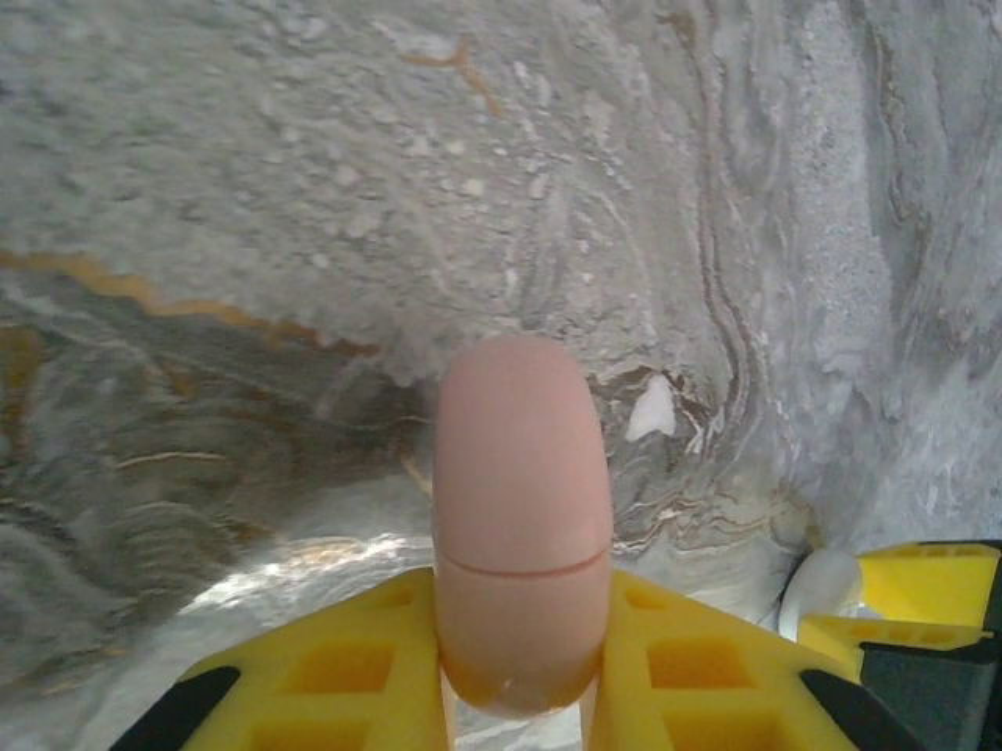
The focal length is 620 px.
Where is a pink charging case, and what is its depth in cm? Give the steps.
Pixel: (522, 501)
Edges: (522, 335), (522, 714)
Apparent size = 714 − 335 = 379 px
Physical size ≈ 4.3 cm
Depth = focal length × physical size ÷ apparent size = 620 × 4.3 ÷ 379 = 7.0 cm
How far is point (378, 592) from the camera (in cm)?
7.8
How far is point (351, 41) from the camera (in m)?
0.09
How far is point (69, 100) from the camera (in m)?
0.07
